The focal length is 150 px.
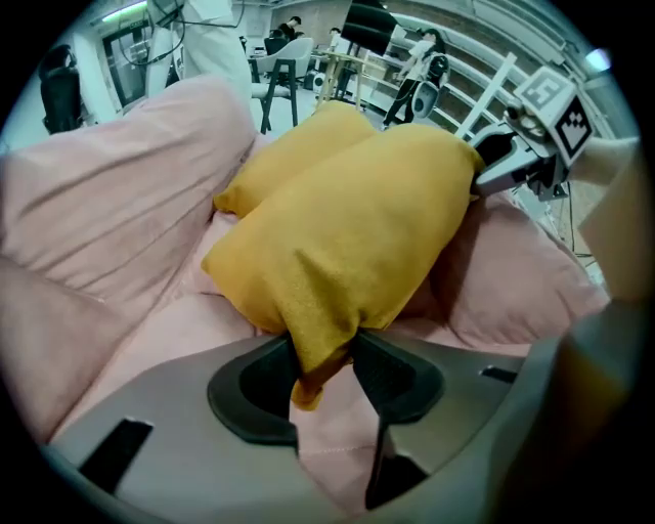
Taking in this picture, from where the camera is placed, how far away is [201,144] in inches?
5.35

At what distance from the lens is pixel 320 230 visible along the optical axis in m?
0.088

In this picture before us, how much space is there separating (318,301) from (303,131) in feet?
0.829

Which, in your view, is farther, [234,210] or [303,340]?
[234,210]

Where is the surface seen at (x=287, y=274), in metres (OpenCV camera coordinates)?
(-0.021, 0.010, 0.084)

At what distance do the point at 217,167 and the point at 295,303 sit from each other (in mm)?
223

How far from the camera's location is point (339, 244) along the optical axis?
8.6 cm

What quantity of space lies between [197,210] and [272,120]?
174.8 cm

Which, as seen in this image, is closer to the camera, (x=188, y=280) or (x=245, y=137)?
(x=188, y=280)

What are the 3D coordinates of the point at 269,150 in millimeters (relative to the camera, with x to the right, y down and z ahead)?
(-79, -153, 188)

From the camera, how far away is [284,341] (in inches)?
2.88

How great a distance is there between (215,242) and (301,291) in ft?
0.559

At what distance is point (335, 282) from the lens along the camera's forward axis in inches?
3.22

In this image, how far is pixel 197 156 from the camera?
5.31 inches

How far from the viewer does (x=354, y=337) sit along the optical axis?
8.6cm

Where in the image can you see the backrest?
(114, 175)

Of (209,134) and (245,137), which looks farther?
(245,137)

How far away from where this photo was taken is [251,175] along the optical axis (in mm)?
177
